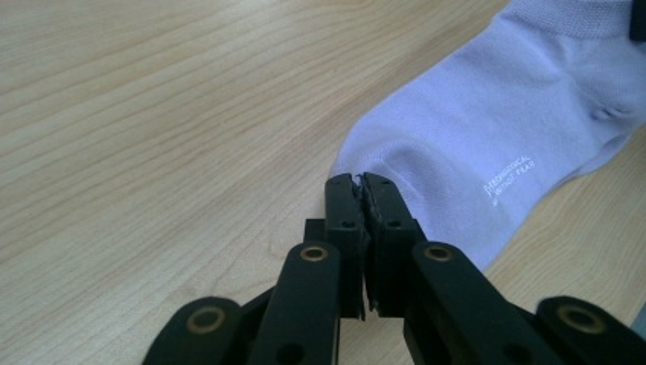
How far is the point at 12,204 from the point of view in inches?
5.20

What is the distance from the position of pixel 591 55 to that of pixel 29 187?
26.3 cm

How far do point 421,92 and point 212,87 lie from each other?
105 millimetres

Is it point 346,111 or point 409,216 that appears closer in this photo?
point 409,216

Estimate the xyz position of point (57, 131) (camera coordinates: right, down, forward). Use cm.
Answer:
(-11.9, -2.3, 14.7)

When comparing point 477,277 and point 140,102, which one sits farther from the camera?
point 140,102

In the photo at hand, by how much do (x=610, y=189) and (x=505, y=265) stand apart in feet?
0.288

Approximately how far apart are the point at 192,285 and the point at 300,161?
0.072 metres

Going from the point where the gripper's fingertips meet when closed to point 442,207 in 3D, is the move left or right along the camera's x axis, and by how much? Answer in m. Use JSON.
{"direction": "right", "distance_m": 0.034}

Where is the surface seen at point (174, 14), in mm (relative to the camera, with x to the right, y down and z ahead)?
(-84, -95, 185)

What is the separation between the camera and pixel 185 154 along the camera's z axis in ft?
0.500

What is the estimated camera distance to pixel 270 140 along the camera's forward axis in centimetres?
16.2

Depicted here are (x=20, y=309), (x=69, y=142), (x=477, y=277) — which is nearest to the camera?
(x=477, y=277)

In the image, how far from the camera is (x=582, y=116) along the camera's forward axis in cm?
16.9

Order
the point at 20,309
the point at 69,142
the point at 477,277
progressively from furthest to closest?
the point at 69,142 > the point at 20,309 > the point at 477,277

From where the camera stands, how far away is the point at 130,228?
13.5 centimetres

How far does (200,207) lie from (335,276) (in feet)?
0.318

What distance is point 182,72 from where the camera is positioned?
170mm

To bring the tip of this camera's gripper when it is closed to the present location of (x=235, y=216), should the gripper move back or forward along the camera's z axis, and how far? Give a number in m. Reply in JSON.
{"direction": "forward", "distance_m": 0.031}

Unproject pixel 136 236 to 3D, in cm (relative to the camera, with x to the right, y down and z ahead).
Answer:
(-7.7, 2.2, 13.5)

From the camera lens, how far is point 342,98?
0.180 metres

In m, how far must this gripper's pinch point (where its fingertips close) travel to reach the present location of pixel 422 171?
0.030

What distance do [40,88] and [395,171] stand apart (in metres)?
0.167

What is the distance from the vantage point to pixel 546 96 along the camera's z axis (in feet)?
0.544

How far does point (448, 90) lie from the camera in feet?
0.535

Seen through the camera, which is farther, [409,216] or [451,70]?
[451,70]

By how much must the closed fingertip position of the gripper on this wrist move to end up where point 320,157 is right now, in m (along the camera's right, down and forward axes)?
(-0.011, -0.020, 0.049)
